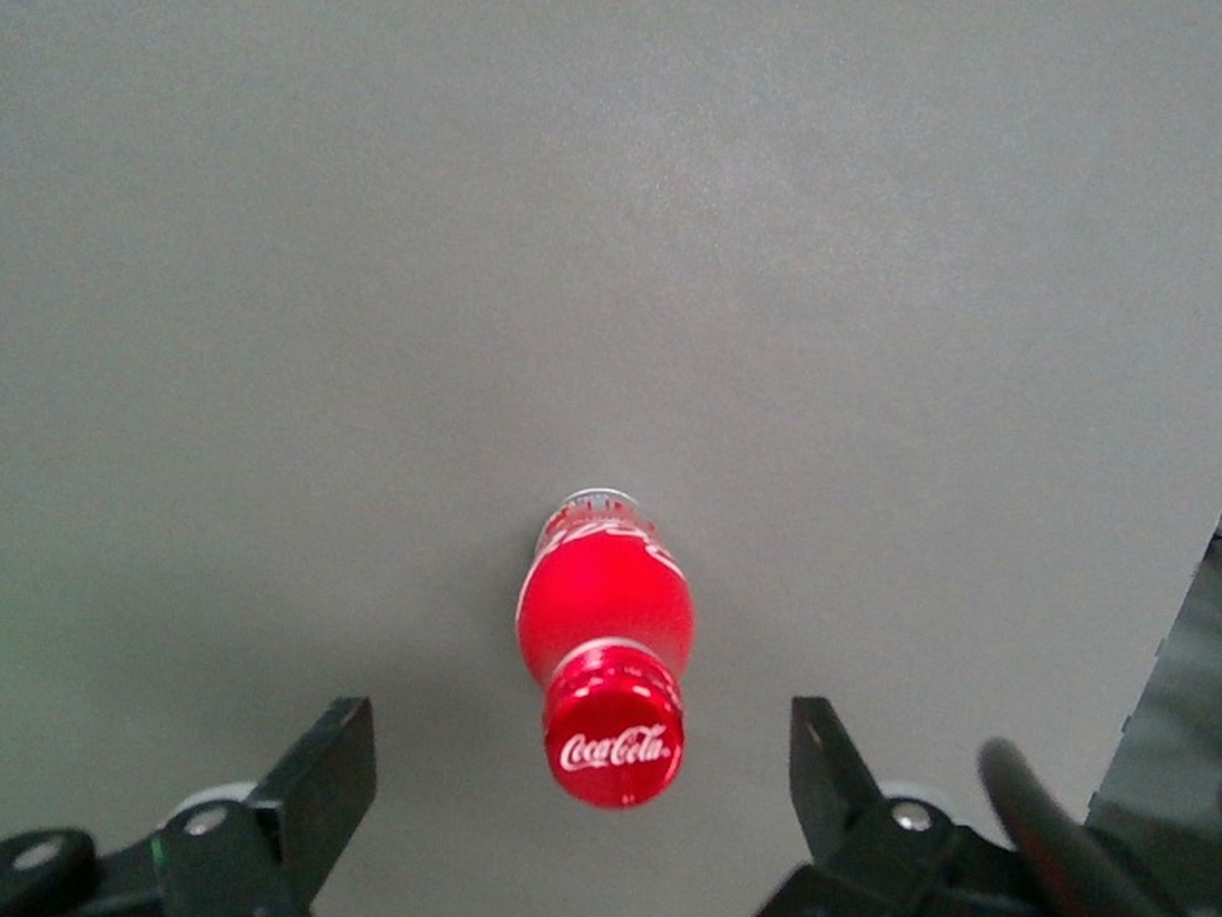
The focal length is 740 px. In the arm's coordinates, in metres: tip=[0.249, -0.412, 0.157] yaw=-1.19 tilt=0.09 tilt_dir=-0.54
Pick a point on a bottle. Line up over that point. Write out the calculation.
Bottle: at (604, 602)
Where the gripper would land: (573, 703)
Gap right in the picture ≈ 0.009 m
Gap up in the picture ≈ 0.014 m
Picture right, in the arm's axes = (cos(yaw), sin(yaw)) = (cos(-1.19), sin(-1.19)) = (0.372, -0.928)
Picture up, in the arm's axes = (-sin(yaw), cos(yaw)) = (0.928, 0.372)
Move = gap right * picture right + gap up * picture up = 0.009 * (0.372, -0.928) + 0.014 * (0.928, 0.372) = (0.016, -0.003) m
New position = tip + move = (0.249, -0.412) + (0.016, -0.003) = (0.265, -0.415) m
Distance to move = sqrt(0.016^2 + (-0.003)^2) = 0.016 m
Lined up before the move (within 0.02 m)? 0.016 < 0.02, so yes
